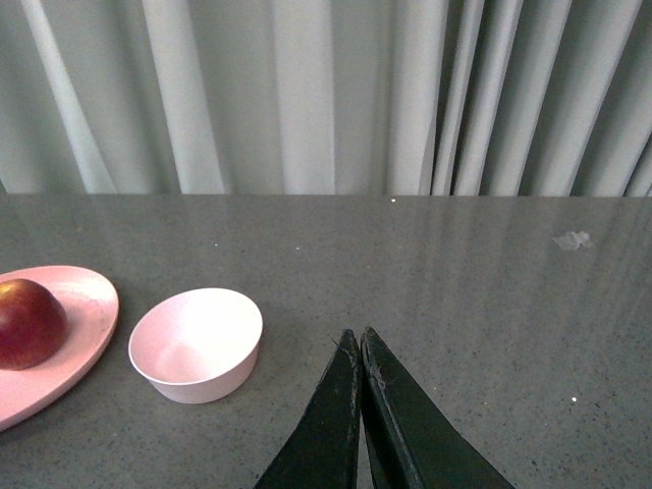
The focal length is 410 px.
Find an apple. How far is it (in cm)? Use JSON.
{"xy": [33, 316], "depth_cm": 37.5}
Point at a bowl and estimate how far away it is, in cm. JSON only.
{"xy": [194, 345], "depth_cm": 41.2}
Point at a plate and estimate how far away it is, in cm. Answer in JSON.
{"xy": [87, 294], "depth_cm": 47.6}
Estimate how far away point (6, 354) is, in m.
0.364
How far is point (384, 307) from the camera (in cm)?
46.7
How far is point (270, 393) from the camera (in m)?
0.369
